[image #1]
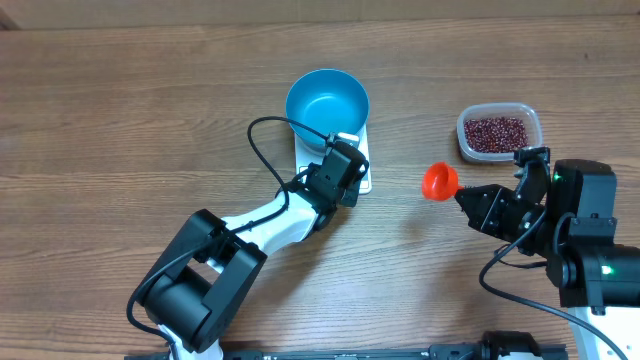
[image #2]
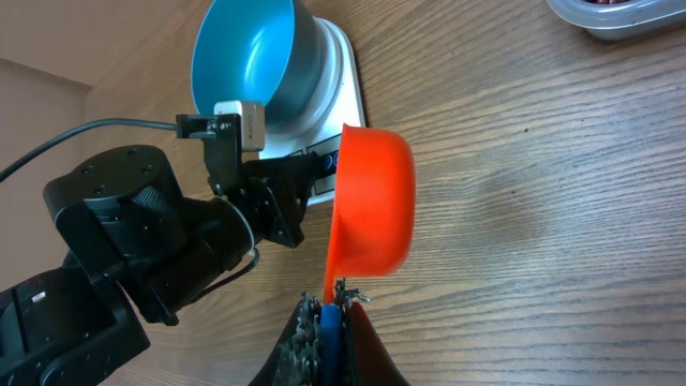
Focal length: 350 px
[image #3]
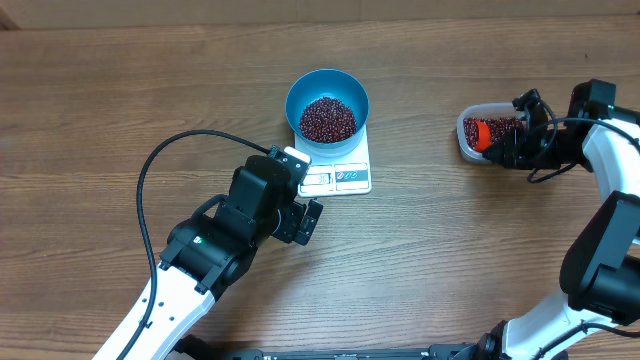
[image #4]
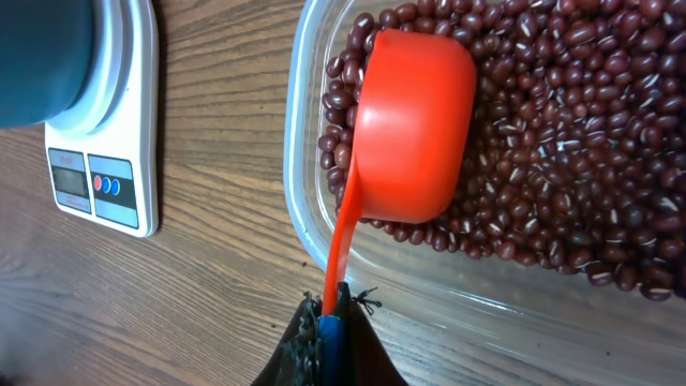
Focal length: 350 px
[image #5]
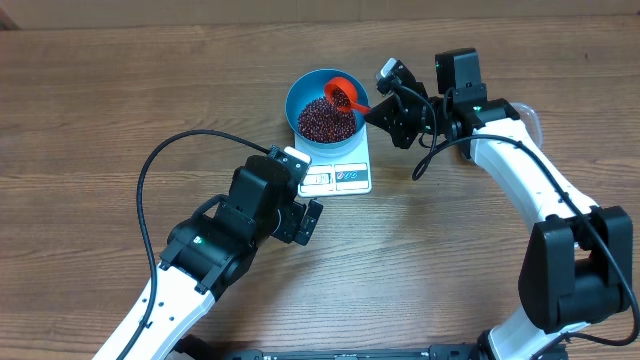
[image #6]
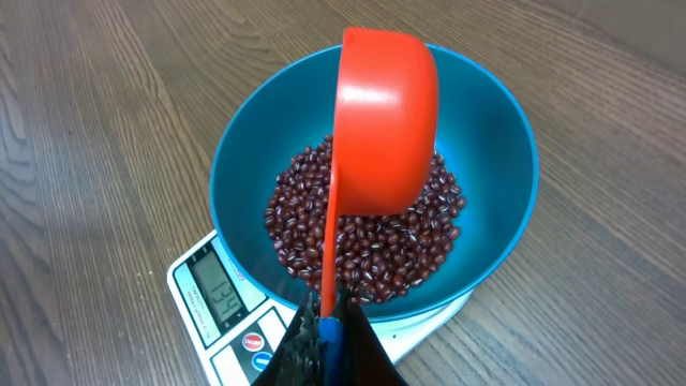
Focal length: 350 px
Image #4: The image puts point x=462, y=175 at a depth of 0.131 m.
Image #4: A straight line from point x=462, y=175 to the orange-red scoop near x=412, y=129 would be 0.043 m long.
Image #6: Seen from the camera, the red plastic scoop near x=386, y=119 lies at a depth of 0.097 m.
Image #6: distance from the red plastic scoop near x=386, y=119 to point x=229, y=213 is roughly 0.122 m
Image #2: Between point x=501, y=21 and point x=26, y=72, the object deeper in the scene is point x=26, y=72.
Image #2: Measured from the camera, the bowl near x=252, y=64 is 0.427 m away.
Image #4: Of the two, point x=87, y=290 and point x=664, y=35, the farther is point x=87, y=290.
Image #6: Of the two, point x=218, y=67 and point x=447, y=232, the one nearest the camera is point x=447, y=232.
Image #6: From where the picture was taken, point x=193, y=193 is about 0.313 m away.
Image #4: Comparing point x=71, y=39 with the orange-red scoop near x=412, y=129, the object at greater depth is point x=71, y=39.
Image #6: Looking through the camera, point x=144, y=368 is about 0.248 m away.
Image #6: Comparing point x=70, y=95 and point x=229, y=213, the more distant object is point x=70, y=95.
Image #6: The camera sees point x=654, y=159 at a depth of 0.259 m.
